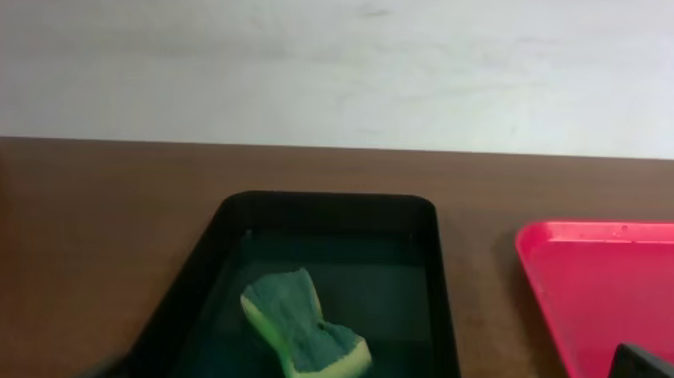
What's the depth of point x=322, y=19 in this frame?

55.4 cm

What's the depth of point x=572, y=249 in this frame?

41.0 cm

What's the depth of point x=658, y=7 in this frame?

50.0 cm

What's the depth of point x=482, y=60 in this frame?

55.1 cm

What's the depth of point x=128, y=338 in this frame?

33.9 cm

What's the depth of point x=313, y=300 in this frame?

32.5 cm

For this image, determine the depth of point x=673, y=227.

41.6 cm

